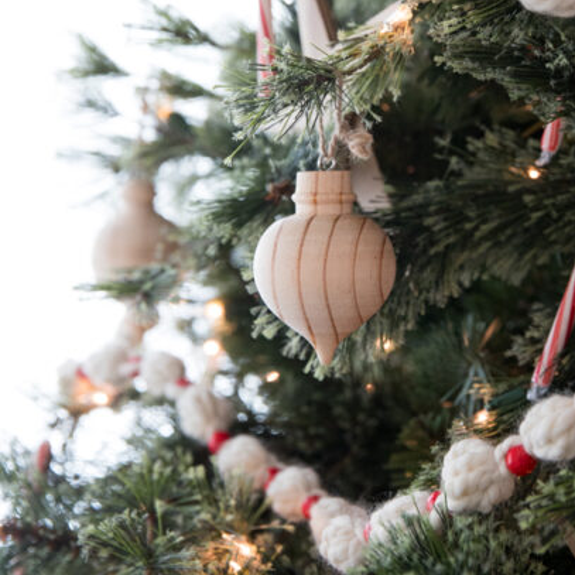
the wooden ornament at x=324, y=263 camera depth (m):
0.58
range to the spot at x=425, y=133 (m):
0.78
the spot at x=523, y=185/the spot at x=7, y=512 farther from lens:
spot at x=7, y=512
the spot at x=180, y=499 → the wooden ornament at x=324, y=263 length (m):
0.19
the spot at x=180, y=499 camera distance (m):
0.70
